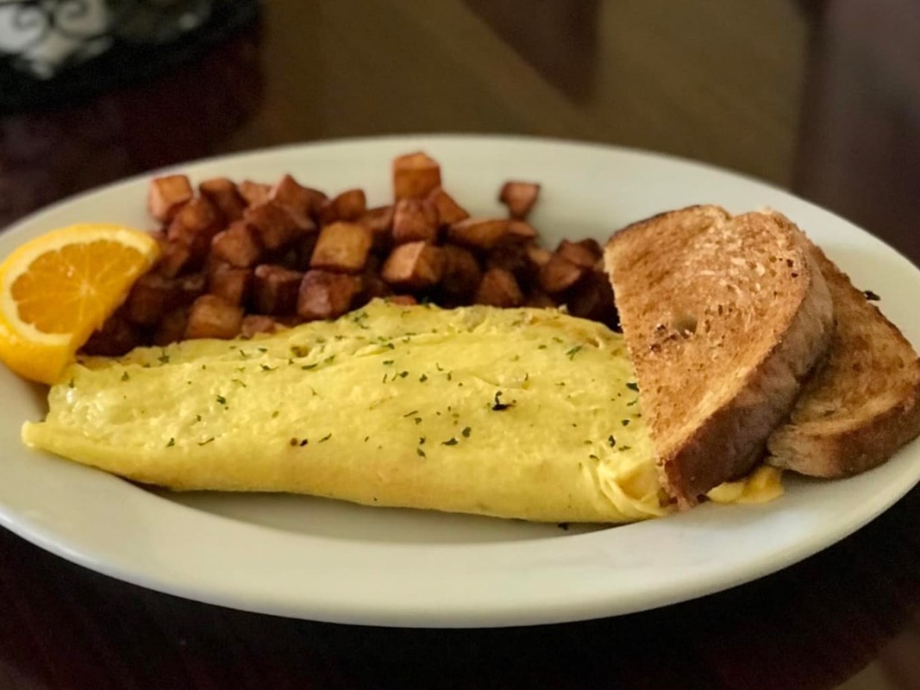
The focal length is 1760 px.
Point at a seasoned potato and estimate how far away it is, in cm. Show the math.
Pixel: (342, 247)
Endpoints: (309, 261), (372, 235)
Size in the image = sqrt((372 - 309)^2 + (261 - 235)^2) = 68 px
Physical size: about 2.4 cm
Depth = focal length * physical size / size in the image = 1760 * 2.4 / 68 = 62.1 cm
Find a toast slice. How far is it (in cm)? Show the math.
Pixel: (716, 334)
Endpoints: (712, 487), (720, 208)
Size in the image = sqrt((720 - 712)^2 + (487 - 208)^2) = 279 px
Physical size: about 8.5 cm
Depth = focal length * physical size / size in the image = 1760 * 8.5 / 279 = 53.6 cm
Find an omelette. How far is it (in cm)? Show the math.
Pixel: (378, 414)
Endpoints: (27, 424), (642, 424)
Size in the image = 642 - 27 = 615 px
Physical size: about 18.6 cm
Depth = focal length * physical size / size in the image = 1760 * 18.6 / 615 = 53.2 cm
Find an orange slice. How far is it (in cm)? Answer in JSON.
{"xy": [61, 295], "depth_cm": 58.1}
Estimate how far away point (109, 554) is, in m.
0.479
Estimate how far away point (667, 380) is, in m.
0.530
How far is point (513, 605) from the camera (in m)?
0.459
